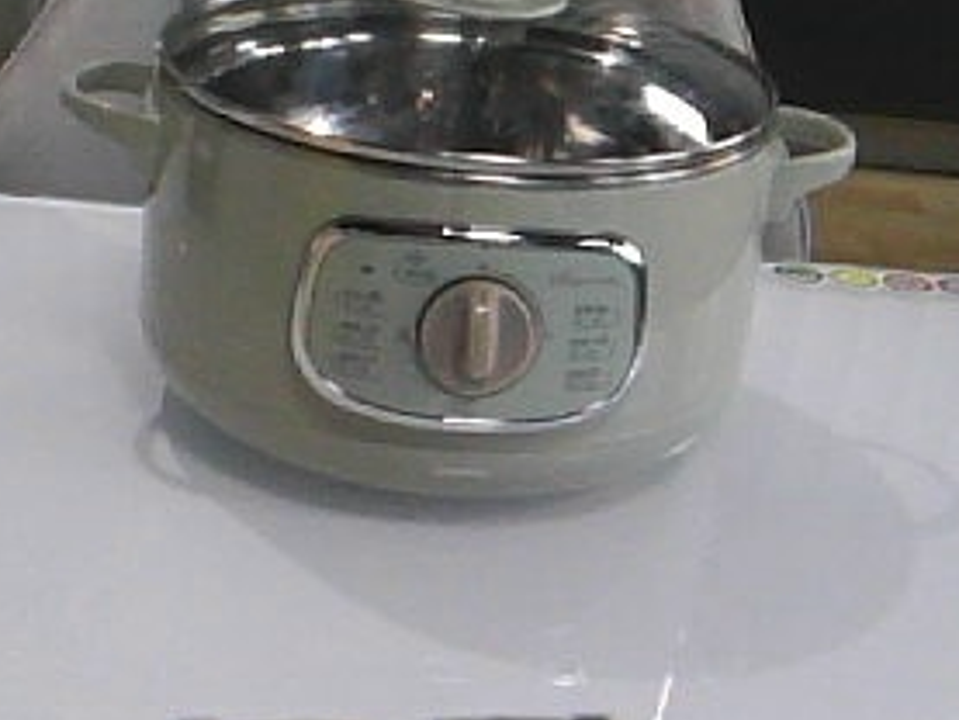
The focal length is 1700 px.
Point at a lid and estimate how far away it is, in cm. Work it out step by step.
Pixel: (576, 91)
Edge pixels: (170, 79), (772, 91)
Apparent span = √((772 - 170)² + (91 - 79)²) = 602 px
Real span ≈ 22.9 cm
Distance from the camera = focal length · real span / apparent span = 1700 · 22.9 / 602 = 64.7 cm
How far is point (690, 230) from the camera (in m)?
0.592
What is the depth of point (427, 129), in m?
0.579
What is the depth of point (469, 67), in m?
0.623
